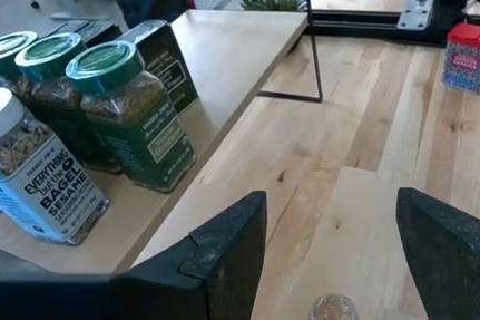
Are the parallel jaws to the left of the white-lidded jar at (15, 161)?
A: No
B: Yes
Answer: A: No
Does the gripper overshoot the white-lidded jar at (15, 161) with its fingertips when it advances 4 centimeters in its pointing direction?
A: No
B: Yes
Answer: A: No
